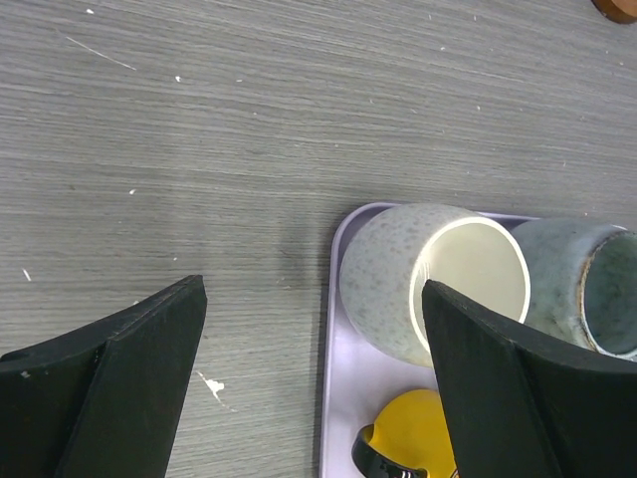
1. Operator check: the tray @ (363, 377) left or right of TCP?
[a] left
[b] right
[b]
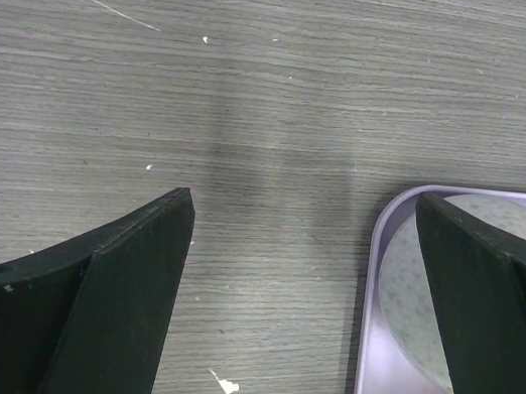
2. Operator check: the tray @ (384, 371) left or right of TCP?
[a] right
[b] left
[a]
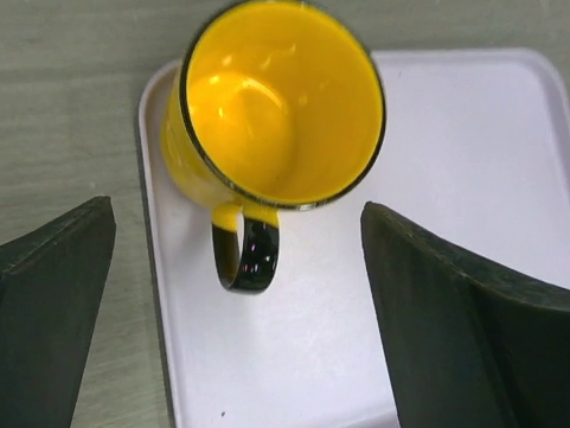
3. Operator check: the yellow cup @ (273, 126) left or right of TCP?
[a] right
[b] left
[a]
